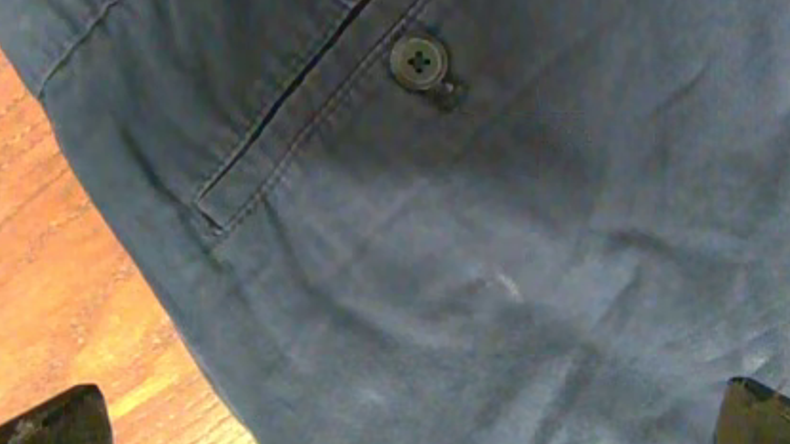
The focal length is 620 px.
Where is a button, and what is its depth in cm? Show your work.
Pixel: (419, 54)
Edge pixels: (391, 64), (448, 64)
Span in pixels = 448 - 391 = 57 px
Physical span ~ 1.5 cm
Depth = focal length * physical span / span in pixels = 620 * 1.5 / 57 = 16.3 cm
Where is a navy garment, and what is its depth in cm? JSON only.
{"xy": [474, 279], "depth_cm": 16.7}
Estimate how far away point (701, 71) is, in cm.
15.7
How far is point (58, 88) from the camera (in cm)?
17.5
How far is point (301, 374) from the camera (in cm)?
17.4
